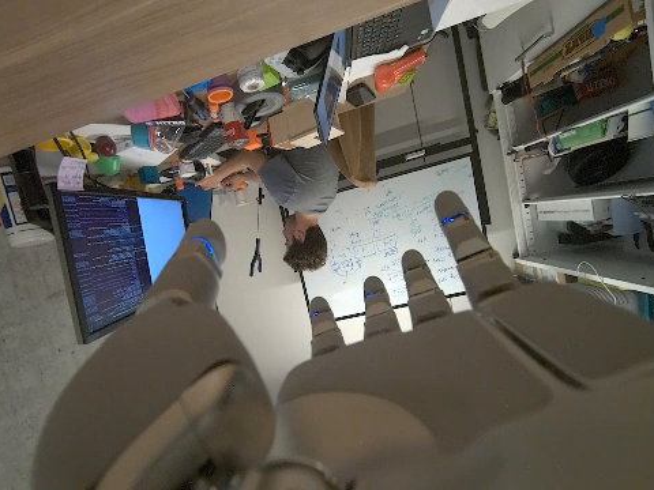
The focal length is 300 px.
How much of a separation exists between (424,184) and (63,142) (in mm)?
1780

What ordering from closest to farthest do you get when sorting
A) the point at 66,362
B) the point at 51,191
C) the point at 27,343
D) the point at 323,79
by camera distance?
the point at 323,79
the point at 51,191
the point at 27,343
the point at 66,362

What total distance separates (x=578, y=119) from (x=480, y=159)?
528 millimetres

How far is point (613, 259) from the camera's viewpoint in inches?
61.57

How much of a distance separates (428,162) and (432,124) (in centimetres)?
22.0

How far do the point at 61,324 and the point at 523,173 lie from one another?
8.236ft

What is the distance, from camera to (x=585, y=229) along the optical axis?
70.71 inches

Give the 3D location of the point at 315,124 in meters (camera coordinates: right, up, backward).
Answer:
(-0.041, 0.342, -0.954)

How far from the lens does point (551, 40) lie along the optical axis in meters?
1.404

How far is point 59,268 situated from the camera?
111.5cm

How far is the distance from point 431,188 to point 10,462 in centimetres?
219.6

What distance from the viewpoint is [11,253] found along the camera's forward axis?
95.3cm

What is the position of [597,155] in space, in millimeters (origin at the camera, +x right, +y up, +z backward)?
(1351, 407, -1665)

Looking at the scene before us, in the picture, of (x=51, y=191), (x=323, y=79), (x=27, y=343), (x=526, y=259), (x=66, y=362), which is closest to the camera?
(x=323, y=79)

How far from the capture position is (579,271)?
1.569 meters

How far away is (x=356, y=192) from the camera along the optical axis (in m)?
1.992

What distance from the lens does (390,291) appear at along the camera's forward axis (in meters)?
2.028

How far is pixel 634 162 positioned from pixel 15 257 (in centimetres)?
271.7

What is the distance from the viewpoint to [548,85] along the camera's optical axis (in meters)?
1.554

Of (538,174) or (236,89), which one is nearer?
(236,89)

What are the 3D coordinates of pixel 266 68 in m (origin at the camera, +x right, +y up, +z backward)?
(-0.130, 0.338, -0.639)

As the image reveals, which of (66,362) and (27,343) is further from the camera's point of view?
(66,362)

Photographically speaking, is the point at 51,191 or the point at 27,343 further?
the point at 27,343
